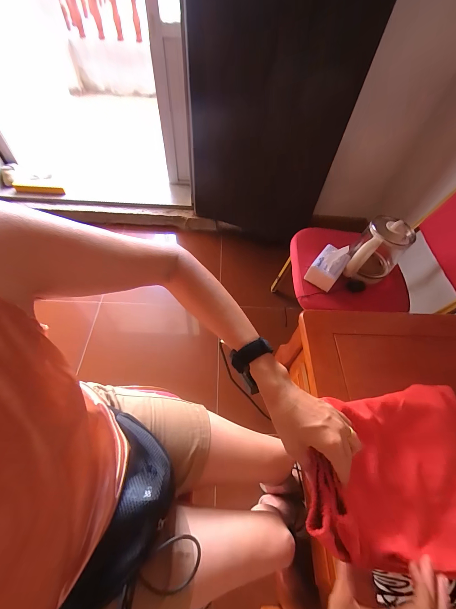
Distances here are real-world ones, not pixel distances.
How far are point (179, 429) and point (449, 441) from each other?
0.482m

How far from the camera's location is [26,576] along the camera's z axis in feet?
0.668

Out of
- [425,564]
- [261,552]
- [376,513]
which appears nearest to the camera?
[425,564]

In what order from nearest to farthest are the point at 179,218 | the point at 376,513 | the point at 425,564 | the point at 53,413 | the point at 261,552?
the point at 53,413, the point at 425,564, the point at 376,513, the point at 261,552, the point at 179,218

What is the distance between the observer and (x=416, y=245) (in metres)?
1.086

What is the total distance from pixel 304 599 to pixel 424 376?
1.834ft

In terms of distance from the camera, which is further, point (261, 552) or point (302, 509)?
point (302, 509)

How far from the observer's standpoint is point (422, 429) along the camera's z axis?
1.490ft

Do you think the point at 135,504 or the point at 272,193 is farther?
the point at 272,193

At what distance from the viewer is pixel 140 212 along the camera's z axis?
57.77 inches

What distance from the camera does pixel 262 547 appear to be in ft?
1.484

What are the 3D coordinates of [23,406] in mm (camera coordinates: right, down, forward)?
(-160, 80, 206)

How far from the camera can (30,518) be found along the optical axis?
20.8cm

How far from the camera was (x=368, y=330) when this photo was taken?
0.633 meters

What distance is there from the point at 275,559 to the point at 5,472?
48.0 centimetres

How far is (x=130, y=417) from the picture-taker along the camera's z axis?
18.22 inches

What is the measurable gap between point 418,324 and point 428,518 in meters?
0.406

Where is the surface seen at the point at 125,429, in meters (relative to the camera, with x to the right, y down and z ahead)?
(-0.172, 0.210, 0.441)

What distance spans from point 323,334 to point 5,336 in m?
0.578

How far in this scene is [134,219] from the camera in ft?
4.739

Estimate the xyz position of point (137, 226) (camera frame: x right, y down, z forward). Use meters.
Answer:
(-0.499, -0.429, 1.452)

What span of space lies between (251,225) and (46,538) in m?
1.776

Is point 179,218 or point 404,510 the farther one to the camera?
point 179,218
